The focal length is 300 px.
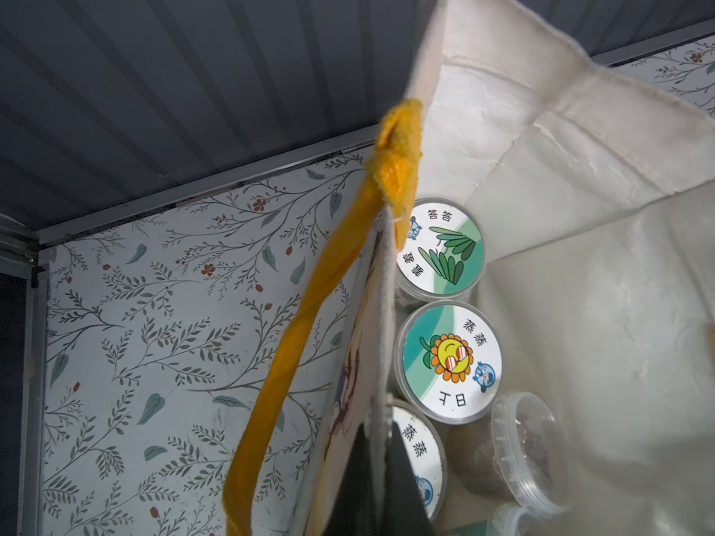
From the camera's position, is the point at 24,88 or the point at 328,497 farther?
the point at 24,88

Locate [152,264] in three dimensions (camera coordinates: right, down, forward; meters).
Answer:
(-0.244, -0.004, 0.375)

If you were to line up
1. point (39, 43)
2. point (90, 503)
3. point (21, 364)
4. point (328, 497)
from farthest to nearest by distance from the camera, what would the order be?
point (21, 364) → point (90, 503) → point (39, 43) → point (328, 497)

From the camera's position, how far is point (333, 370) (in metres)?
0.316

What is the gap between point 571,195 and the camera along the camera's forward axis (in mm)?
169

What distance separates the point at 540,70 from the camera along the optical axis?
128 millimetres

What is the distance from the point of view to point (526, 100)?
0.142 metres

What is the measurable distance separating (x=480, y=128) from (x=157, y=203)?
0.417 m

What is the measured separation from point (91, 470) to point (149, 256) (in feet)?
0.695

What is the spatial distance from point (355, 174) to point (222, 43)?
0.581 feet

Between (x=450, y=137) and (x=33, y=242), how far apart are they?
53.3cm

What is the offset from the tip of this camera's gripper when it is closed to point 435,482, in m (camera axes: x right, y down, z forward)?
(0.040, 0.069, 0.081)

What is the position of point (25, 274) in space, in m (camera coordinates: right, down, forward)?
(-0.402, 0.007, 0.390)

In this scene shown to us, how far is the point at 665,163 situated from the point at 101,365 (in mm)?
495

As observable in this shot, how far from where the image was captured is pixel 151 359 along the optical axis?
34.1 centimetres

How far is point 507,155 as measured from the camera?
0.583ft

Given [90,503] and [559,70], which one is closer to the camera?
[559,70]

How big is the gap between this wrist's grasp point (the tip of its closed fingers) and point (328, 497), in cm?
3.6

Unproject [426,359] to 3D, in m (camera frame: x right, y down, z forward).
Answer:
(0.044, 0.054, 0.188)

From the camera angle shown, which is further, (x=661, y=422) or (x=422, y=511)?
(x=661, y=422)

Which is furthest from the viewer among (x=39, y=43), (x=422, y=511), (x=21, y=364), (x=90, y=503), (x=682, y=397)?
(x=21, y=364)

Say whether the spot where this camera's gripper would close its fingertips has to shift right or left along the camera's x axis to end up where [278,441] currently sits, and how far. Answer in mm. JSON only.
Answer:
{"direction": "left", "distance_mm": 83}

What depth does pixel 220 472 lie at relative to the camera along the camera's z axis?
30.1 centimetres

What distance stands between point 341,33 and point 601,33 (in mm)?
371

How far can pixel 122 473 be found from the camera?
0.311 meters

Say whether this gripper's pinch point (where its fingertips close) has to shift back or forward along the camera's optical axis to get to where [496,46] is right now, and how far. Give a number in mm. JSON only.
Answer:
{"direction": "forward", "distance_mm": 30}

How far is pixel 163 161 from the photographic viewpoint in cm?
38.9
